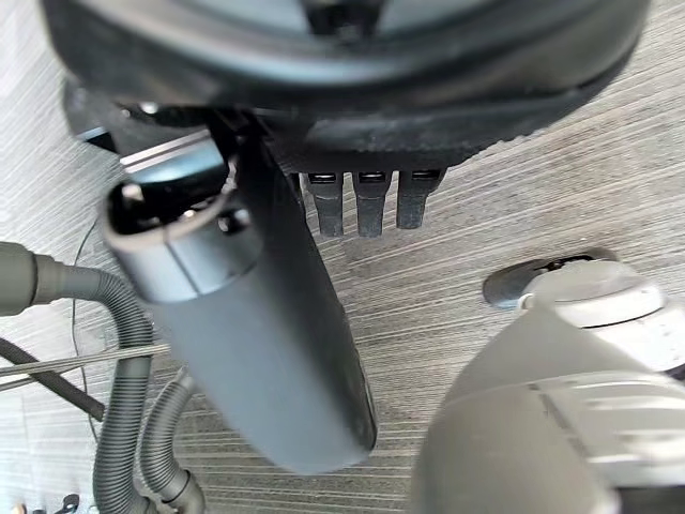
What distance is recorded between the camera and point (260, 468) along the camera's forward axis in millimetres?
766

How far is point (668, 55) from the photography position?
46.5 cm

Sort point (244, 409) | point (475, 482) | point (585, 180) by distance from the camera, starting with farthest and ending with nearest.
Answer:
point (585, 180), point (475, 482), point (244, 409)

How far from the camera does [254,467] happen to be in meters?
0.77

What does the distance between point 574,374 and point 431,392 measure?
1.775ft

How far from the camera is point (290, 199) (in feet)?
0.21

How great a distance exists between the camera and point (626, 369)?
110 mm

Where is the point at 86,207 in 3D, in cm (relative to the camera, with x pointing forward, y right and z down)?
(109.4, -87.9, -17.7)

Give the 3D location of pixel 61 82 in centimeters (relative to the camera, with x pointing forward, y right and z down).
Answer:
(121.4, -108.2, -67.1)

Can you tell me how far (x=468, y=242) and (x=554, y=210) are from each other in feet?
0.47

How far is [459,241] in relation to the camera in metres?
0.59

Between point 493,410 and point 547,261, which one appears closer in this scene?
point 493,410

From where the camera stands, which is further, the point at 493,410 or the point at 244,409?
the point at 493,410

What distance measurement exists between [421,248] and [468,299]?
126 mm

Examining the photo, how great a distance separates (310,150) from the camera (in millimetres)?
79

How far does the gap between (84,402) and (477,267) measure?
2.262 feet

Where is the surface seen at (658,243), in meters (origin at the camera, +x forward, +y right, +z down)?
(0.470, 0.462, -0.023)

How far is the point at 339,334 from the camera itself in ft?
0.24

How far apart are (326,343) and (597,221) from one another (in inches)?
23.34

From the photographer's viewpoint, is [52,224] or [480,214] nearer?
[480,214]

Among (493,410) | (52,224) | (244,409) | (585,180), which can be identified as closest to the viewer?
(244,409)

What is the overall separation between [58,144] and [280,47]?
63.73 inches

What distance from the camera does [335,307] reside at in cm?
7.4
